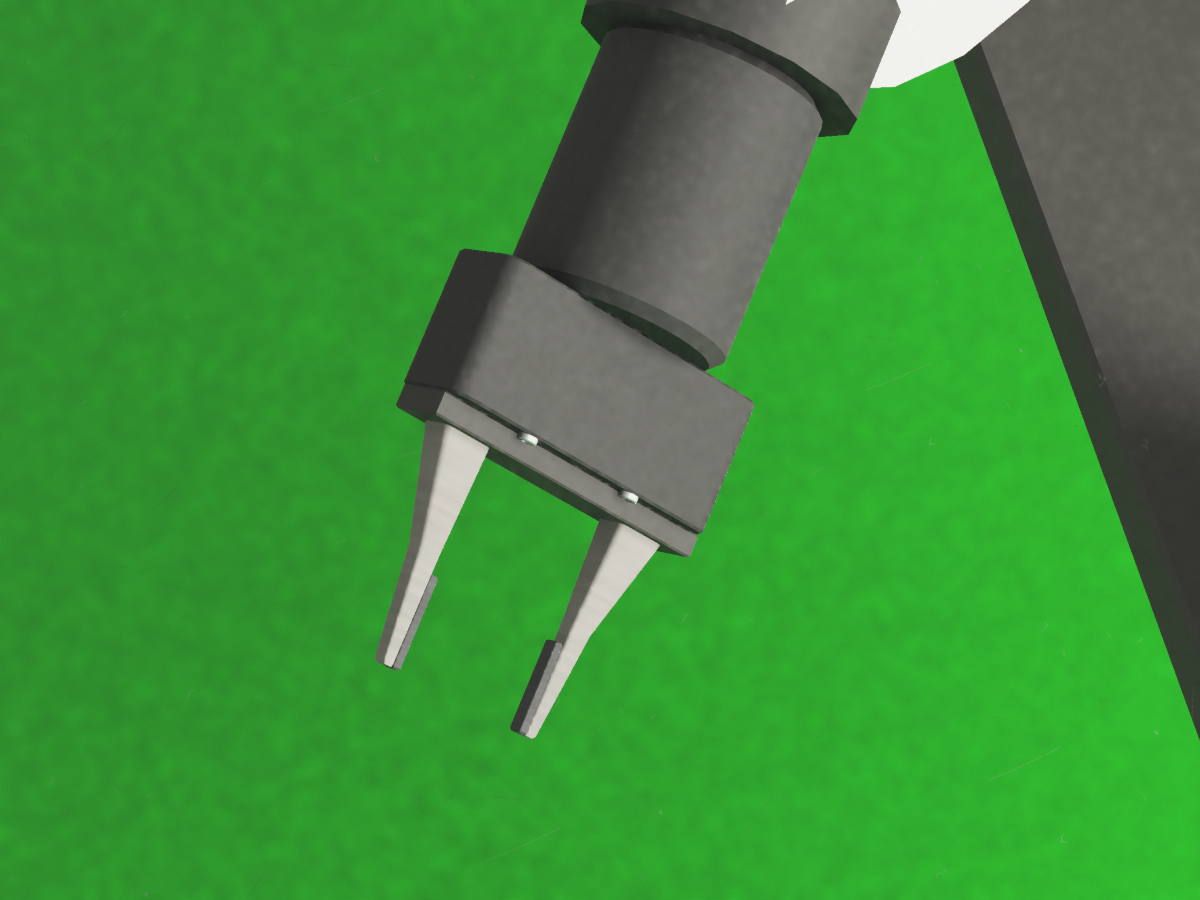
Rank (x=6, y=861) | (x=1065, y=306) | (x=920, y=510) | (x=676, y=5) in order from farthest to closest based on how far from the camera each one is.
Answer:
(x=920, y=510)
(x=6, y=861)
(x=1065, y=306)
(x=676, y=5)

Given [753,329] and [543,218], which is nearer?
[543,218]

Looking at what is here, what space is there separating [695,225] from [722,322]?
2.4 cm

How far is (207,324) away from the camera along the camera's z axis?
2528 mm

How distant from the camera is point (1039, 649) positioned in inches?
93.87

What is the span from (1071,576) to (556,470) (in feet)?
5.033

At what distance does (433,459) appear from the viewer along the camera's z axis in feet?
2.956

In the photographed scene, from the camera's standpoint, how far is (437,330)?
90.5 centimetres

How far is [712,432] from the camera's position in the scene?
939 millimetres

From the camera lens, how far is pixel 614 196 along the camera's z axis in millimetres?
910

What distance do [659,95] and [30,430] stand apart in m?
1.601

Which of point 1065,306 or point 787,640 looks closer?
point 1065,306

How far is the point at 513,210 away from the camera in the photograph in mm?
2595

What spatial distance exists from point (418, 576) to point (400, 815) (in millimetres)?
1412

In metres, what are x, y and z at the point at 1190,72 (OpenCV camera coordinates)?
(0.206, -0.132, 1.382)

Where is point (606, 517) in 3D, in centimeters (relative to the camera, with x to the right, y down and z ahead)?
(0.2, 1.6, 93.5)

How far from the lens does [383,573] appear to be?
7.900ft

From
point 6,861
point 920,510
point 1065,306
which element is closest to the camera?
point 1065,306

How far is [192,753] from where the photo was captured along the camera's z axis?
232.2 centimetres

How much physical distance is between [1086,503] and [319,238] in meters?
0.527

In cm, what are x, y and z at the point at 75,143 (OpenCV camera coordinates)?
(-34.7, -20.3, 262.3)

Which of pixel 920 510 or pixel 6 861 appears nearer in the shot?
pixel 6 861

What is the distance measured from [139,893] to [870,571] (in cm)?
48.9
